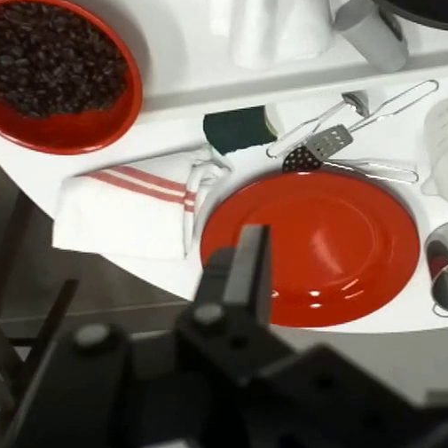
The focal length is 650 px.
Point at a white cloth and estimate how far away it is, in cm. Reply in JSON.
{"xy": [130, 203], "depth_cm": 69.6}
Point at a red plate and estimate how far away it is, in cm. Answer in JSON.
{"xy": [343, 230], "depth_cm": 74.5}
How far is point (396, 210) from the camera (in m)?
0.718
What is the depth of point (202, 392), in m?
0.107
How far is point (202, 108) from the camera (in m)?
0.635
